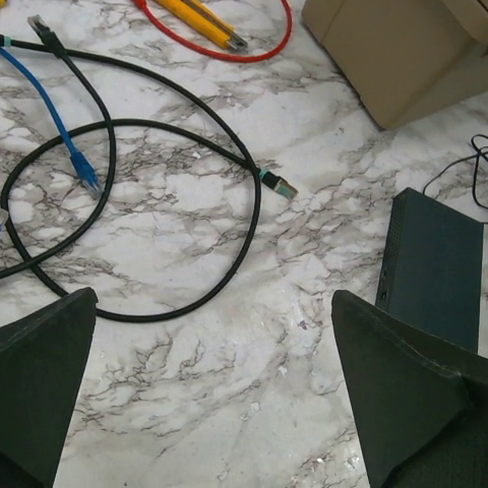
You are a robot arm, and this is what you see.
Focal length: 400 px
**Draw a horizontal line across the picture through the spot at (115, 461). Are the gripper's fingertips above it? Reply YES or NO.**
YES.

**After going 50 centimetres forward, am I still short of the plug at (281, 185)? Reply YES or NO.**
NO.

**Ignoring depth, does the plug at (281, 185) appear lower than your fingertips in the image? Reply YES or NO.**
NO.

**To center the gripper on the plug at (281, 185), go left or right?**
Going by the photo, right.

